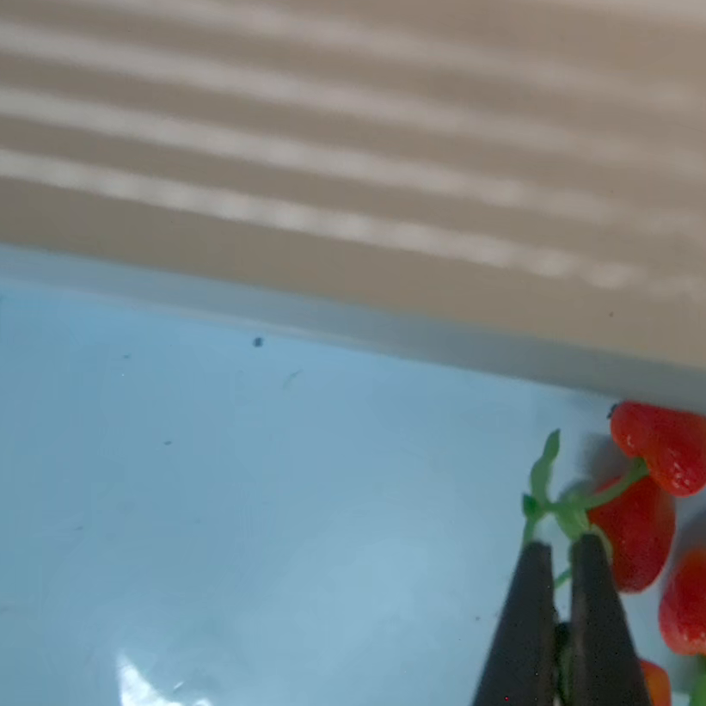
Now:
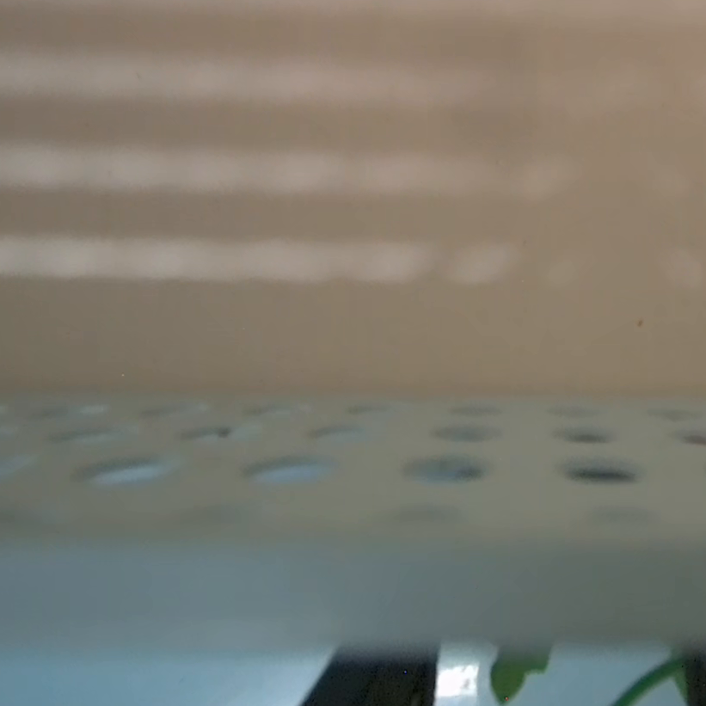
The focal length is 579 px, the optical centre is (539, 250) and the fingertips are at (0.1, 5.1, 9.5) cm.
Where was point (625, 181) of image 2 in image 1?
[607, 211]
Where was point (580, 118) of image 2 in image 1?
[578, 162]
